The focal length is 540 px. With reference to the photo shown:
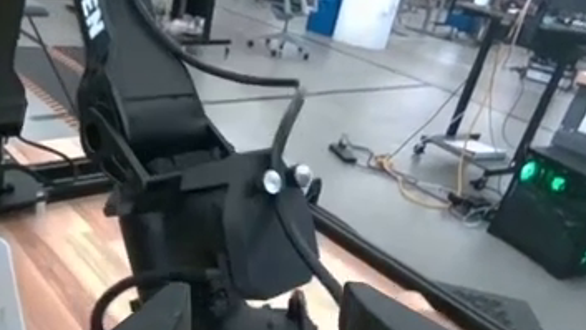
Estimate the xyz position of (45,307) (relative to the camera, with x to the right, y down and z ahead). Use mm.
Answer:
(-230, 132, 464)

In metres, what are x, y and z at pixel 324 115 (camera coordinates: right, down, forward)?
(0.224, -0.374, 4.250)

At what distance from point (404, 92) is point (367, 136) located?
1.492 metres

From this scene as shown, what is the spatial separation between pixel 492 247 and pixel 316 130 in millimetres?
1523

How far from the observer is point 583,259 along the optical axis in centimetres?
259.7

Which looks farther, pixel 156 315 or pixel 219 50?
pixel 219 50

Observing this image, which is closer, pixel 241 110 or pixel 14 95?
pixel 14 95

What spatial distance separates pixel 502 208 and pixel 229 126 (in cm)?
170.6

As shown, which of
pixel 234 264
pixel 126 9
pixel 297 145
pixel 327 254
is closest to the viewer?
pixel 234 264

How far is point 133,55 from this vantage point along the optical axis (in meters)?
0.330

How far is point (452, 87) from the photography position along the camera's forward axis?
209.48 inches

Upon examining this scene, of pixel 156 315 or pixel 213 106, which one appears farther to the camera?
pixel 213 106

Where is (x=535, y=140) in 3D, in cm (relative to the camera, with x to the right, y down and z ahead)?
(141.9, -13.6, 343.7)

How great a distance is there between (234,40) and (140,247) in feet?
18.208

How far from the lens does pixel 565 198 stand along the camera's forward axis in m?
2.675

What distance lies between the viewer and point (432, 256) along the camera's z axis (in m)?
2.554

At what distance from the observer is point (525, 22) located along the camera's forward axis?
127.82 inches

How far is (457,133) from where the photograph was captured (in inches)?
158.78

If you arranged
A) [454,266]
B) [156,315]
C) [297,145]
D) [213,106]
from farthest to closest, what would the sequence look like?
[213,106] → [297,145] → [454,266] → [156,315]

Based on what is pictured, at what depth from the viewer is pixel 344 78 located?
5.342 metres

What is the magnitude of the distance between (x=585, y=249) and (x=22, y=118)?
261.1 centimetres

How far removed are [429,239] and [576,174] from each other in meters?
0.705

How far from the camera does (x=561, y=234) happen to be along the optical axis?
266.5 cm
